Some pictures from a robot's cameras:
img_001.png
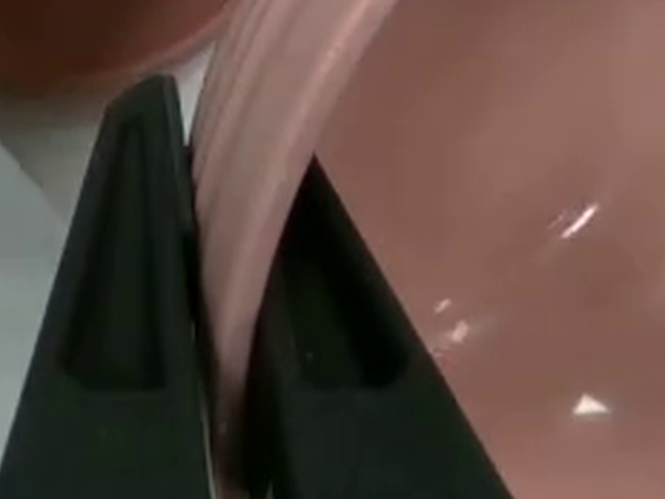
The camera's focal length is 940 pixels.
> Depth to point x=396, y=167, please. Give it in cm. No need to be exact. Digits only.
16
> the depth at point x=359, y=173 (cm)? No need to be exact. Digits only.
16
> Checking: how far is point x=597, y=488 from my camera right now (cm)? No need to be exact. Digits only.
18
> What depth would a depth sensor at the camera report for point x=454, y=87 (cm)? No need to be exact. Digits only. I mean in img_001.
16
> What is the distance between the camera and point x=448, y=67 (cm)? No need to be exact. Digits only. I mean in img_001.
16
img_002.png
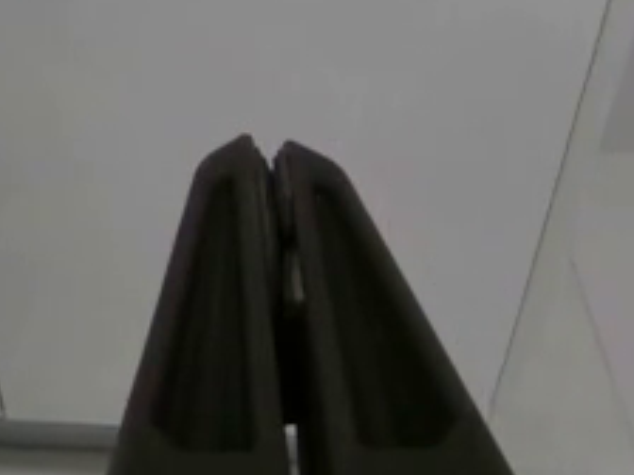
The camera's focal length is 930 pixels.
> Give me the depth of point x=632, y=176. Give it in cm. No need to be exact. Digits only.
115
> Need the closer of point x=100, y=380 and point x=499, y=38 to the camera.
point x=499, y=38
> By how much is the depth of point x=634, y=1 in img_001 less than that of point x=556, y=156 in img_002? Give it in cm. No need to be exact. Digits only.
40
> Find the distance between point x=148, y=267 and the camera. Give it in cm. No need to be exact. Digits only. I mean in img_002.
63
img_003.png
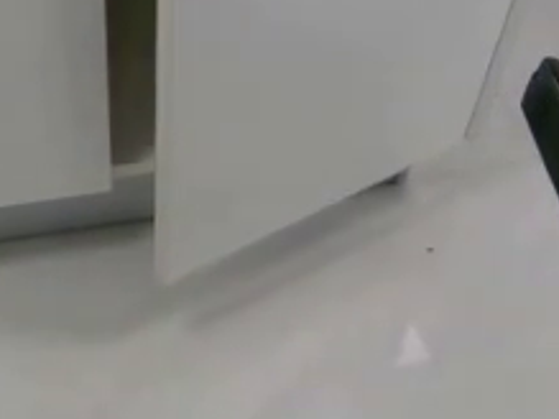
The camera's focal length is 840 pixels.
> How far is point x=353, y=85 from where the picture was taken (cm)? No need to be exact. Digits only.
76
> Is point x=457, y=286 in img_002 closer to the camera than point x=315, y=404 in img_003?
Yes
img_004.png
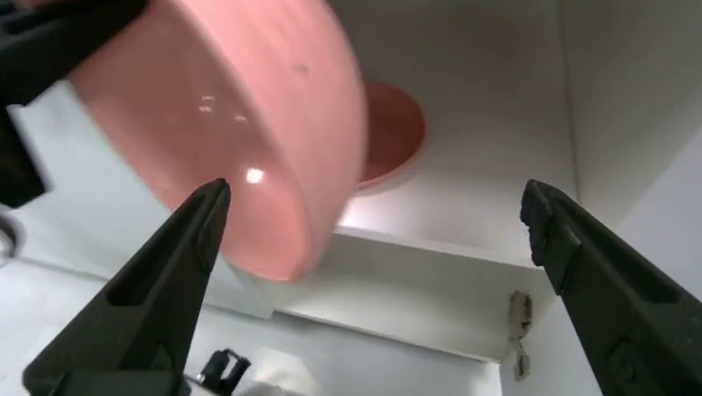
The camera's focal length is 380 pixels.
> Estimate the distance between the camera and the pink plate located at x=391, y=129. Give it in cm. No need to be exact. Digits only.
38
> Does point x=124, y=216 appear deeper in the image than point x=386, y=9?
No
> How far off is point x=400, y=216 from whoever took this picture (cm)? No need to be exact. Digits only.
34
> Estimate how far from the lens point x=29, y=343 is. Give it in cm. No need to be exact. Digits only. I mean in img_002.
68
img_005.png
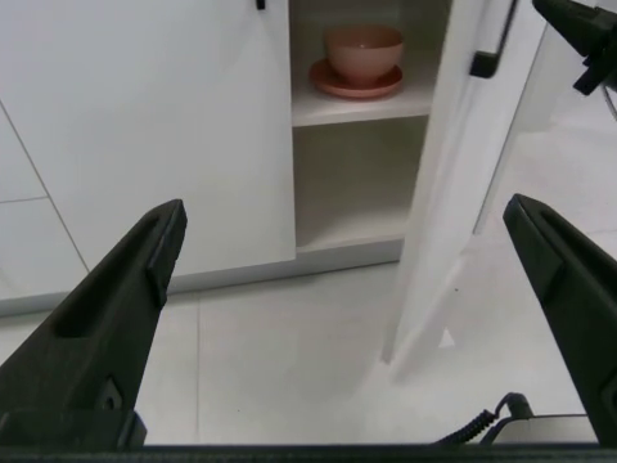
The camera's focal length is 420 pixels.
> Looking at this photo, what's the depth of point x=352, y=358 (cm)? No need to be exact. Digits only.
81
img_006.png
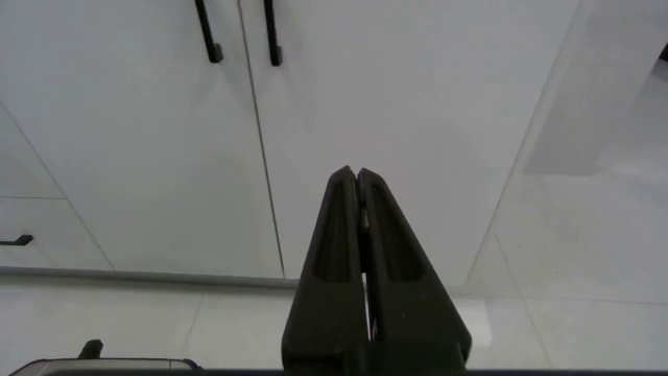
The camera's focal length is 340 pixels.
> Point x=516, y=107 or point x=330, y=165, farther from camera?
point x=330, y=165
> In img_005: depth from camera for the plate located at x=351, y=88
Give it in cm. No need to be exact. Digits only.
73
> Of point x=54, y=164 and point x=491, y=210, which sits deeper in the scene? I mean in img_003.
point x=491, y=210
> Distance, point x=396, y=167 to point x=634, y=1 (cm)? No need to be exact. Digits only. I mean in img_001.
5
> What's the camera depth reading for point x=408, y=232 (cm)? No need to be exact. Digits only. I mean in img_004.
33
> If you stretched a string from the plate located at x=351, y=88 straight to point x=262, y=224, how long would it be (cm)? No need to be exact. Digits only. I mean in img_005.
29
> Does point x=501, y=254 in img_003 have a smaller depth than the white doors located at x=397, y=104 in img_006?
No
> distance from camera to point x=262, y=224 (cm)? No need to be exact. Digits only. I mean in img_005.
77
